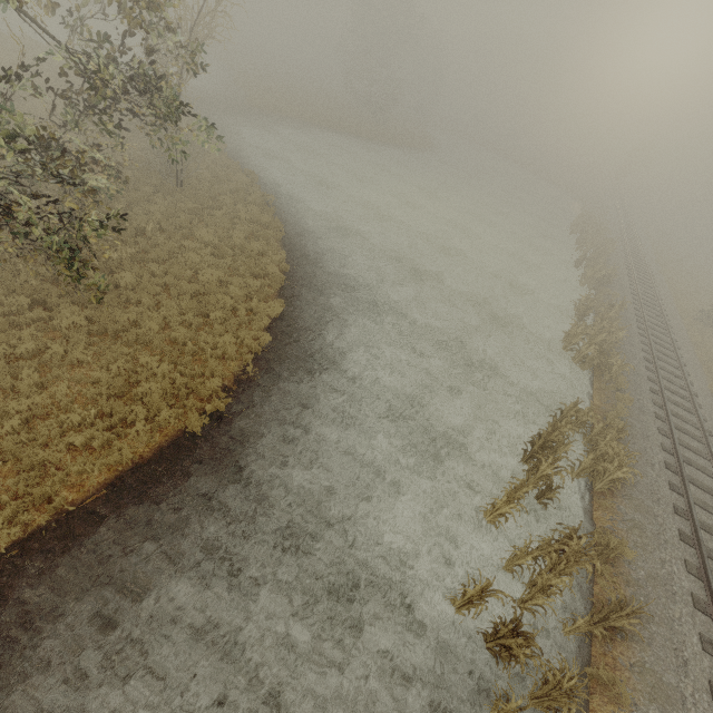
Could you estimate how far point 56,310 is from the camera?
1038 centimetres

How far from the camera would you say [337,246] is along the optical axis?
19.3 metres

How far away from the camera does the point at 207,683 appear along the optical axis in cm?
619

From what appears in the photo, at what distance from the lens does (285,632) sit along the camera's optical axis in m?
7.00

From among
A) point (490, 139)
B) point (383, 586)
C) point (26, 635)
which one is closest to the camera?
point (26, 635)

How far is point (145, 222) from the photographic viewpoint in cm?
1478

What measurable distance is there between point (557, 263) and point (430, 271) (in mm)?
14604

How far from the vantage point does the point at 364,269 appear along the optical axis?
18.4 m

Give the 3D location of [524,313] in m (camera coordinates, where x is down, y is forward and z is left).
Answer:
(-2.46, 20.42, -9.60)

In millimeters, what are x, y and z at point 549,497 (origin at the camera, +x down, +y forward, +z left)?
(4145, 10484, -5684)

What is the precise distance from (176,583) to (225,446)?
3102 millimetres

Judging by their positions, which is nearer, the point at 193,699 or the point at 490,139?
the point at 193,699

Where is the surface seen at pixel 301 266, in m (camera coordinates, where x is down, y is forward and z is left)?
(-4.18, 16.62, 2.57)

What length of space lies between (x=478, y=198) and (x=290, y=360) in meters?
32.7

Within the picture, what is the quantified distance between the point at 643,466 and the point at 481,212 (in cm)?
2705

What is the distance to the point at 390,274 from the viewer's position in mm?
18891

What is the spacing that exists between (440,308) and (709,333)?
71.8ft

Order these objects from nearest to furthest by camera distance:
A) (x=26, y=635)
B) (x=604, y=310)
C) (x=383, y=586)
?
(x=26, y=635) → (x=383, y=586) → (x=604, y=310)

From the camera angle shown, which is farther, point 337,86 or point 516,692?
point 337,86

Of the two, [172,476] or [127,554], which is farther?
[172,476]

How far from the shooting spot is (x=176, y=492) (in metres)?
8.12

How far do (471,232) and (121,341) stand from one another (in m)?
25.8
